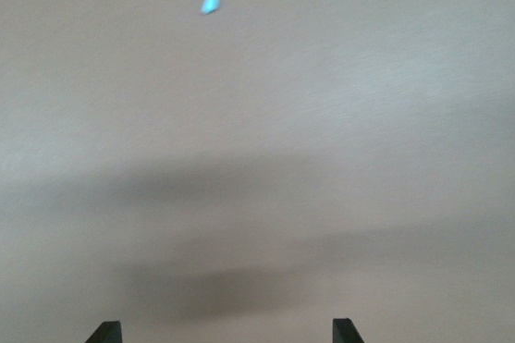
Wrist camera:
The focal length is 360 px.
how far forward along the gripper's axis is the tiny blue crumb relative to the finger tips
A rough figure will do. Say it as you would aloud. Four inches
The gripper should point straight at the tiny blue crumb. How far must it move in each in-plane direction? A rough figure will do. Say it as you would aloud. One inch to the left and seven inches up
